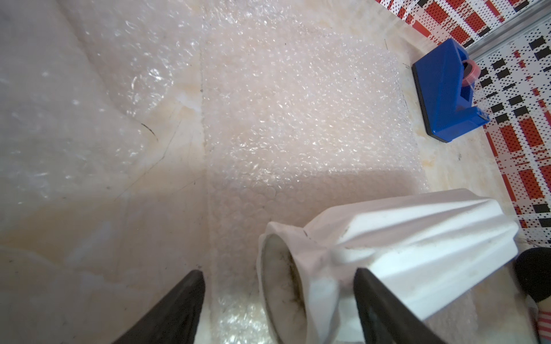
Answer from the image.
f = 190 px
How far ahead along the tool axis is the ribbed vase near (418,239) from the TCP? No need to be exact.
about 3 centimeters
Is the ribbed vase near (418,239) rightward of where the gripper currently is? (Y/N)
Y
